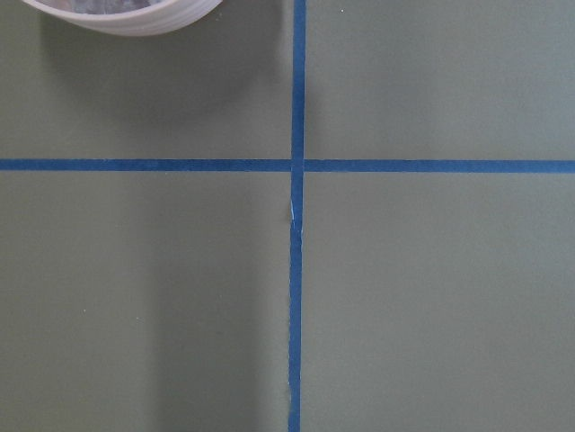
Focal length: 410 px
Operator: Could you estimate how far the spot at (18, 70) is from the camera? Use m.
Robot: 0.348 m.
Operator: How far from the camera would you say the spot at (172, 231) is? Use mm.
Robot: 344 mm.
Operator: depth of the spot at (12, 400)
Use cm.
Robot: 35.4 cm.
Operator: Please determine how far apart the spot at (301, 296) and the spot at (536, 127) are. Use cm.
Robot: 23.2 cm.
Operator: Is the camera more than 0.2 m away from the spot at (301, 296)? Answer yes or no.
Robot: Yes.
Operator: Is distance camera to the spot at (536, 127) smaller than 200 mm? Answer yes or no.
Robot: No.
